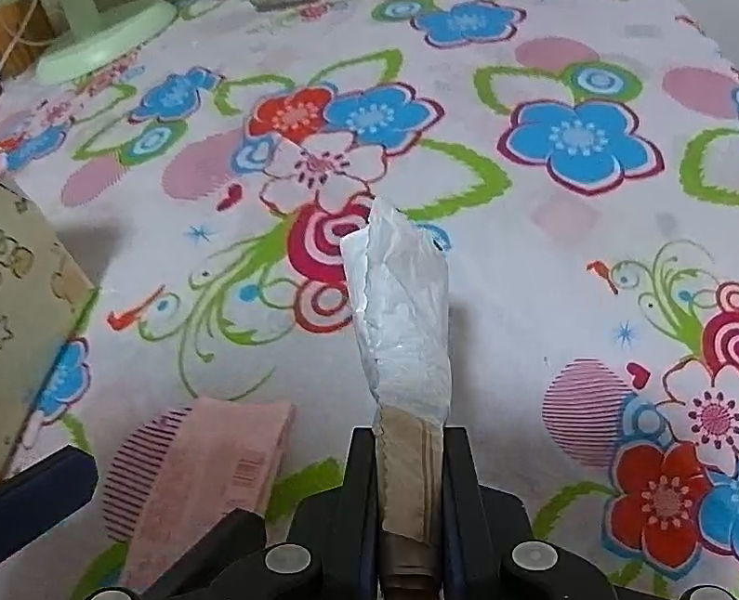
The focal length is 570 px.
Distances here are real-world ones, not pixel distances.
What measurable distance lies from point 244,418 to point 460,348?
7.9 centimetres

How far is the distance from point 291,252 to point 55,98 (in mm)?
395

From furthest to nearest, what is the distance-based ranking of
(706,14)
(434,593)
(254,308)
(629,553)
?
(706,14), (254,308), (629,553), (434,593)

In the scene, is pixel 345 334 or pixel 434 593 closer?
pixel 434 593

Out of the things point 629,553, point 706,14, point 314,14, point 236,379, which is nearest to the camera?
point 629,553

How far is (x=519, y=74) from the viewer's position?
1.035ft

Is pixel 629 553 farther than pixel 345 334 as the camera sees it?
No

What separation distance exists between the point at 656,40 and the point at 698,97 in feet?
0.28

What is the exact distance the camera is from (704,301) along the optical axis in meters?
0.19

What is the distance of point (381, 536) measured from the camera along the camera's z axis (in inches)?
3.93

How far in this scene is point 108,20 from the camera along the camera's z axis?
545mm

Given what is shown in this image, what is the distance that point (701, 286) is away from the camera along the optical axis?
0.627 ft

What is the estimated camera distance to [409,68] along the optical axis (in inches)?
13.54

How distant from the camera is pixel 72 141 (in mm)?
388

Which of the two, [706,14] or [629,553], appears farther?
[706,14]

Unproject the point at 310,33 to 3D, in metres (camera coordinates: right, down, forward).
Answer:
(-0.050, -0.211, 0.420)

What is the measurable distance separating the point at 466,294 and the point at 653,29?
0.29 metres

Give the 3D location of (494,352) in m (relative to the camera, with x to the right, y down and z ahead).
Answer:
(0.042, 0.018, 0.192)

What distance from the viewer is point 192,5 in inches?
22.45

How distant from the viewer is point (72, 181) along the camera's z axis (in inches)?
13.49

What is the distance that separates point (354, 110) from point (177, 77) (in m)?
0.19

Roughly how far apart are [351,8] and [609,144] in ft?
0.94

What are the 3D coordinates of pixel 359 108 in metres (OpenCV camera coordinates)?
(-0.007, -0.111, 0.319)
